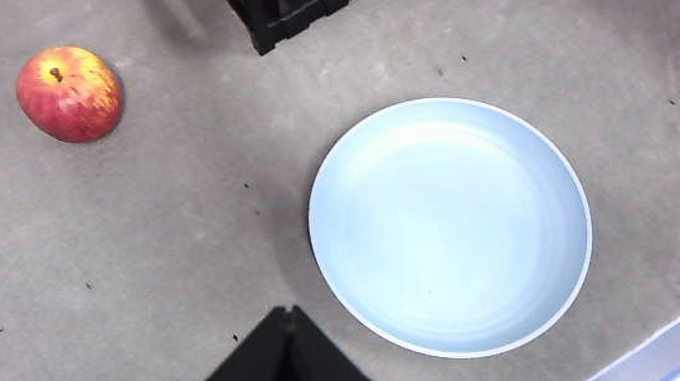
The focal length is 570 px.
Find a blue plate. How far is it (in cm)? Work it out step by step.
Location: (448, 218)
Opposite edges: (310, 227), (591, 227)
Span in pixels = 591 − 310 = 281 px
Physical span ≈ 19.9 cm
Distance = focal length × physical span / span in pixels = 570 × 19.9 / 281 = 40.4 cm
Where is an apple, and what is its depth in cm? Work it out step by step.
Location: (68, 89)
Opposite edges: (69, 47), (69, 141)
Span in pixels = 141 − 47 = 94 px
Physical span ≈ 7.4 cm
Distance = focal length × physical span / span in pixels = 570 × 7.4 / 94 = 44.9 cm
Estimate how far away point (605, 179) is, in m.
0.441
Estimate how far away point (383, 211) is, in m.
0.442
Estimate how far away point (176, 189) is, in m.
0.472
